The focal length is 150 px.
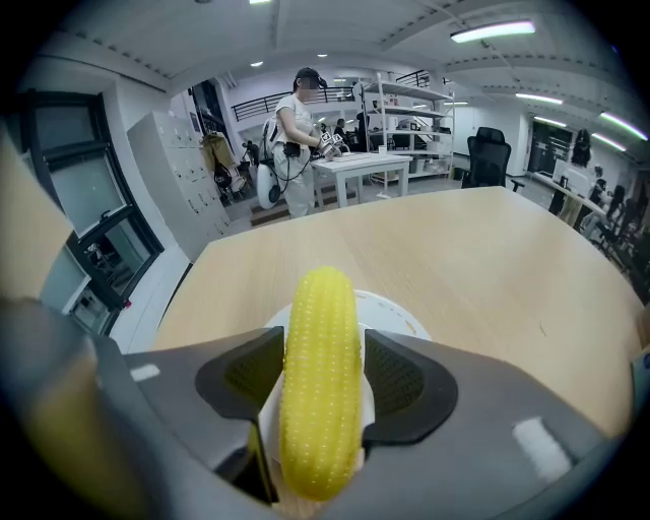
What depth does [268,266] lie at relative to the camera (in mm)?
219

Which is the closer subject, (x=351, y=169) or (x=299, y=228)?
(x=299, y=228)

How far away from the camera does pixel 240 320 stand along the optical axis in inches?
5.99

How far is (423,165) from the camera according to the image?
8.426 feet

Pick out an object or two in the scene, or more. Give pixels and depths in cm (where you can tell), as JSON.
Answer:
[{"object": "yellow corn cob", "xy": [320, 376]}, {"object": "white plate", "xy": [400, 309], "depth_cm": 12.4}]

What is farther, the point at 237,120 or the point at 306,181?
the point at 237,120

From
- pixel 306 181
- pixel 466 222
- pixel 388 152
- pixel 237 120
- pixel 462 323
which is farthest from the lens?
pixel 237 120

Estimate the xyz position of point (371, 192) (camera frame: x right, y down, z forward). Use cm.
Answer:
(81.7, -107.4, 259.8)

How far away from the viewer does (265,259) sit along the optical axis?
235 millimetres

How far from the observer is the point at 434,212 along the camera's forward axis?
263 millimetres

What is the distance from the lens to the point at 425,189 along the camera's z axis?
8.067 feet

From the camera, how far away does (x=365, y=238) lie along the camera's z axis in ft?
0.77

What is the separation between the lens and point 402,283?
15.6 centimetres

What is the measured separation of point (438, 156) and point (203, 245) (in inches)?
181.18

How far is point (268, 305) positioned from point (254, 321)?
24 millimetres

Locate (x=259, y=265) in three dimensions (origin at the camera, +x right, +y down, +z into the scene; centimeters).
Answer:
(-10.3, 2.1, 22.5)

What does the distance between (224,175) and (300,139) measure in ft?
7.56

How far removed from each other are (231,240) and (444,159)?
4066mm
